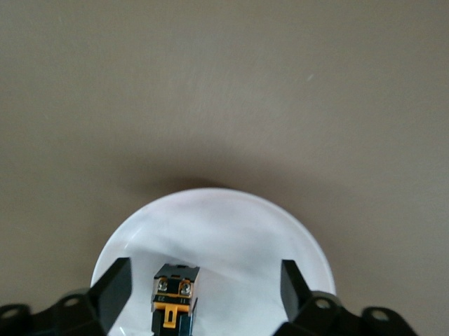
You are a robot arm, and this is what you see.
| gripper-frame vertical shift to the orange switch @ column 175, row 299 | Down: 2.9 centimeters |
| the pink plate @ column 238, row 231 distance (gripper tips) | 5.0 centimeters |
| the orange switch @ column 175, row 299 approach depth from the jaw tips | 1.2 centimeters |
